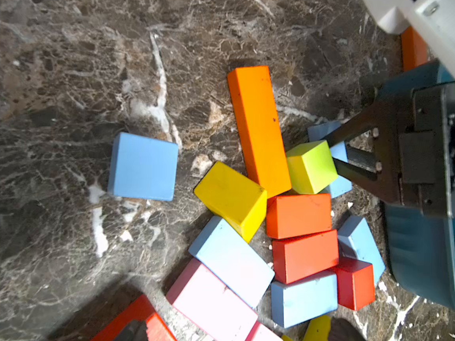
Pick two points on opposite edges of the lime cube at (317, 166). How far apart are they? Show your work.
Actual span ≈ 3.5 cm
Opposite edges: (289, 172), (334, 163)
Span in the image = √((334 - 289)² + (172 - 163)²) = 46 px
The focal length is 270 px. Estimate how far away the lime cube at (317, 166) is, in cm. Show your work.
Depth = focal length × actual span / span in the image = 270 × 3.5 / 46 = 20.5 cm
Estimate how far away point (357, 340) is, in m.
0.079
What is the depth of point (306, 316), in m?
0.208
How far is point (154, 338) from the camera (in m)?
0.134
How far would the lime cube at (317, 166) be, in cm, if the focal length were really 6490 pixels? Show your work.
Depth = focal length × actual span / span in the image = 6490 × 3.5 / 46 = 493.8 cm
